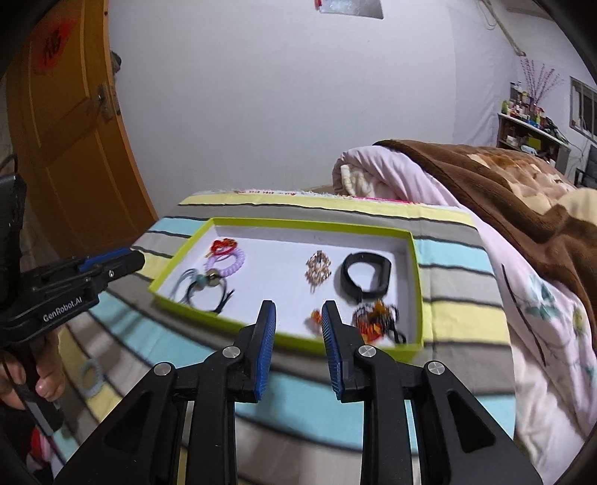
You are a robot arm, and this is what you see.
Please give distance of point (190, 343) from point (324, 226).
(A) 12 centimetres (B) 20 centimetres (C) 35 centimetres (D) 7 centimetres
B
Between point (435, 177) and point (324, 226), which is at greater depth?
(A) point (324, 226) (B) point (435, 177)
B
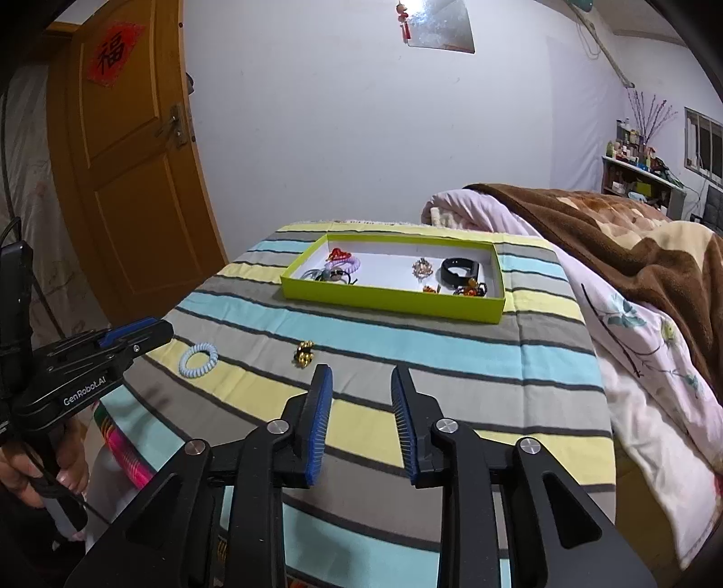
Please give distance of point (377, 447) from point (272, 72).
(A) 147 centimetres (B) 238 centimetres (C) 385 centimetres
A
Between point (272, 72) and point (499, 162), which is at greater depth?
(A) point (272, 72) (B) point (499, 162)
B
